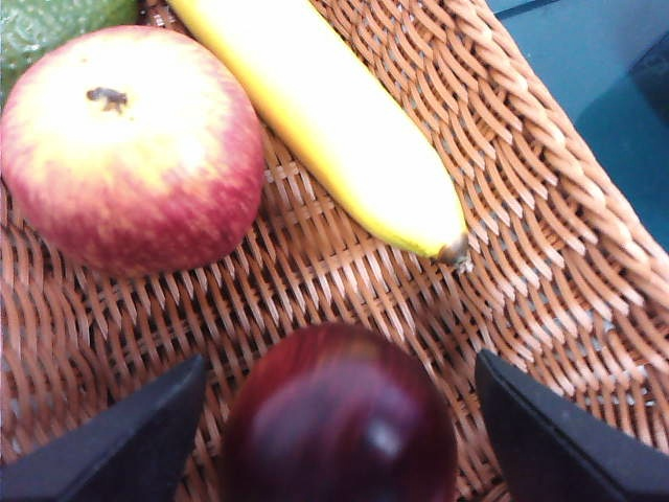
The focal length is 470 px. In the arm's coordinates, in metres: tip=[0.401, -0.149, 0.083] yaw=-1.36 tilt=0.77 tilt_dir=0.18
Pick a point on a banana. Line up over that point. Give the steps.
Banana: at (307, 84)
Going straight down, the gripper lands at: (346, 365)
Offset right in the picture ≈ -0.012 m
Offset up in the picture ≈ 0.091 m
Picture right, in the arm's axes = (cos(yaw), sin(yaw)) = (cos(-1.36), sin(-1.36)) = (0.209, -0.978)
Picture up, in the arm's axes = (-sin(yaw), cos(yaw)) = (0.978, 0.209)
Move = offset right · picture right + offset up · picture up = -0.012 · (0.209, -0.978) + 0.091 · (0.978, 0.209) = (0.086, 0.031) m
New position = tip + move = (0.401, -0.149) + (0.086, 0.031) = (0.487, -0.118) m
Length of the move = √(0.086² + 0.031²) = 0.091 m
Lined up already (within 0.02 m)? 0.091 ≥ 0.02, so no
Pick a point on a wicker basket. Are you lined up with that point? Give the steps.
Wicker basket: at (562, 293)
Going straight down, the gripper lands at: (346, 365)
Offset right in the picture ≈ 0.067 m
Offset up in the picture ≈ 0.025 m
Picture right, in the arm's axes = (cos(yaw), sin(yaw)) = (cos(-1.36), sin(-1.36)) = (0.209, -0.978)
Picture up, in the arm's axes = (-sin(yaw), cos(yaw)) = (0.978, 0.209)
Move = offset right · picture right + offset up · picture up = 0.067 · (0.209, -0.978) + 0.025 · (0.978, 0.209) = (0.038, -0.060) m
New position = tip + move = (0.401, -0.149) + (0.038, -0.060) = (0.439, -0.209) m
Length of the move = √(0.038² + (-0.060)²) = 0.071 m
Lined up (within 0.02 m)? 0.071 ≥ 0.02, so no
